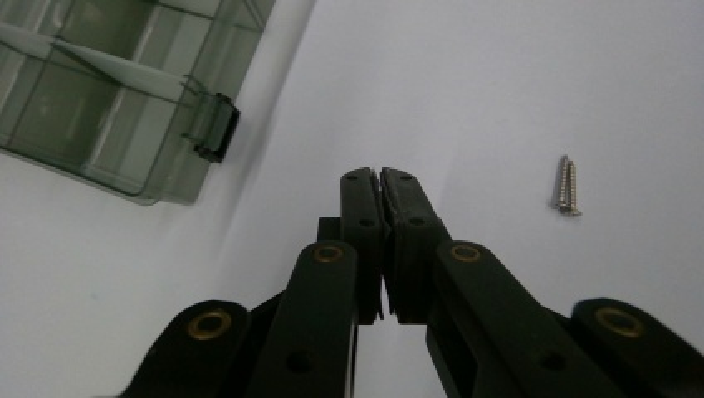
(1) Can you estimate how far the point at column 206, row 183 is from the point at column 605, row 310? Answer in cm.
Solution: ~16.4cm.
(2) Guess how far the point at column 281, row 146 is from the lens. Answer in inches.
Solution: ~6.9in.
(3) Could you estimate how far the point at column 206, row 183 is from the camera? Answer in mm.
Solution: ~176mm.
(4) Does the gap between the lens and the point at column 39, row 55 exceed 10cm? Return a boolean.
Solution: True
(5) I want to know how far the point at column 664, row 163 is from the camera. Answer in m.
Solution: ~0.158m.
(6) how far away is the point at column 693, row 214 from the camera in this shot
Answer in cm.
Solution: ~15.4cm.
